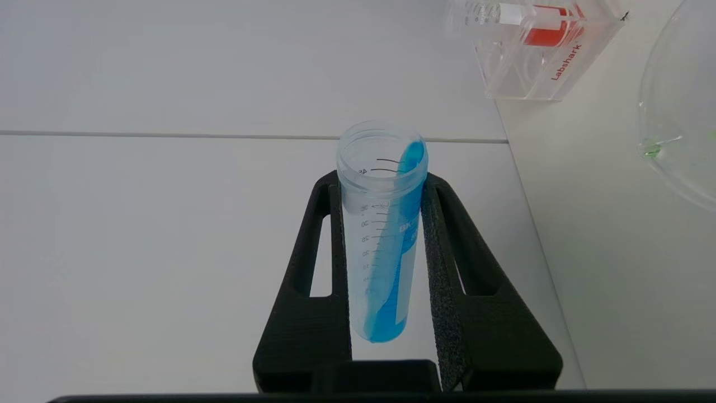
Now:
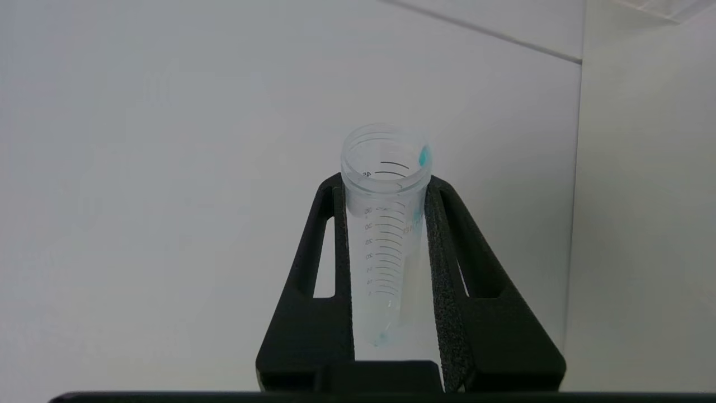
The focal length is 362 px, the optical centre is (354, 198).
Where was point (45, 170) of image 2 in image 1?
[59, 357]
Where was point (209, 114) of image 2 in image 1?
[203, 268]
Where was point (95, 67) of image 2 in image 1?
[102, 252]
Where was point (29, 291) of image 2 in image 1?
out of view
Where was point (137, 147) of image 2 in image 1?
[142, 314]
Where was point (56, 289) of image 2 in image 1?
out of view
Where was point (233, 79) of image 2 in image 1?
[220, 233]
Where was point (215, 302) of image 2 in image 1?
out of view
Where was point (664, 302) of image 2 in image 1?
[660, 341]
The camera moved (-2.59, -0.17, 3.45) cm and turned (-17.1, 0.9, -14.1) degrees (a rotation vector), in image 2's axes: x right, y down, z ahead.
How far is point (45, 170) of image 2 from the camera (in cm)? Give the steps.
Match in image 1: (59, 357)
Lens distortion: small
With the camera's turn undone = (59, 357) rotated by (17.1, -0.9, 14.1) degrees = (49, 170)
Shift in x = 49 − 45 = 4 px, too small to triangulate
Depth by eye ≈ 27.9 cm
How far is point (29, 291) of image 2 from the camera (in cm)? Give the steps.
Match in image 1: out of view, so can't triangulate
Depth by eye ≈ 26.7 cm
